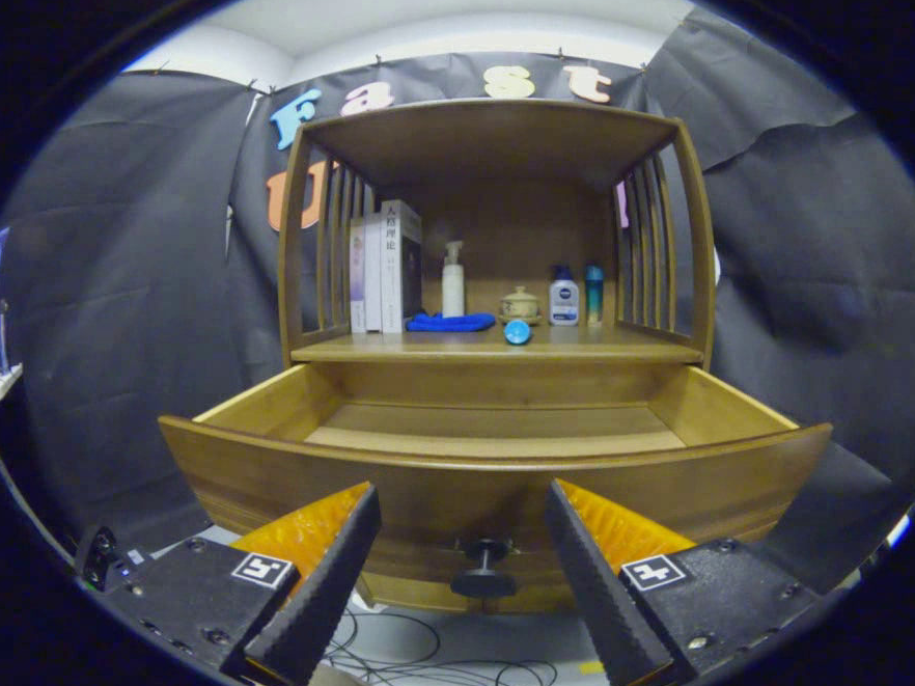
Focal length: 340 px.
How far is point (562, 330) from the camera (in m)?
0.572
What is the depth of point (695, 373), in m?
0.323
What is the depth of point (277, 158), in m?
0.888
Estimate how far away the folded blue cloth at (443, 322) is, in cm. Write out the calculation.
Real size ≈ 15.6 cm
Endpoints: (406, 322), (494, 322)
Size in the image = 494 − 406 = 88 px
Depth = focal length × real size / size in the image = 340 × 15.6 / 88 = 60.3 cm
